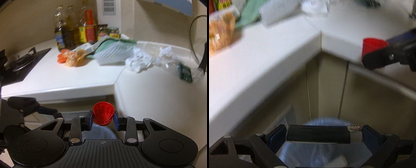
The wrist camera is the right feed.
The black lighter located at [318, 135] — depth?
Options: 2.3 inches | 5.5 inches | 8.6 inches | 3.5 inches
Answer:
5.5 inches
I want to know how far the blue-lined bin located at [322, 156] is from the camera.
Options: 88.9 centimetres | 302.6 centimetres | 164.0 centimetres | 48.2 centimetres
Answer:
48.2 centimetres
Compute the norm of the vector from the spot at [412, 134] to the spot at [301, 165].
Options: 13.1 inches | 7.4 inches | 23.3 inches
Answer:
13.1 inches
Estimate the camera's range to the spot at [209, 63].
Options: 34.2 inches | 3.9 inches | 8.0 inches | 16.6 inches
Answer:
8.0 inches
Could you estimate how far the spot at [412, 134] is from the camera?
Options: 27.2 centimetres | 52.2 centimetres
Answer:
27.2 centimetres
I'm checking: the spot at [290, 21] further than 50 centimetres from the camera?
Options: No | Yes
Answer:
No
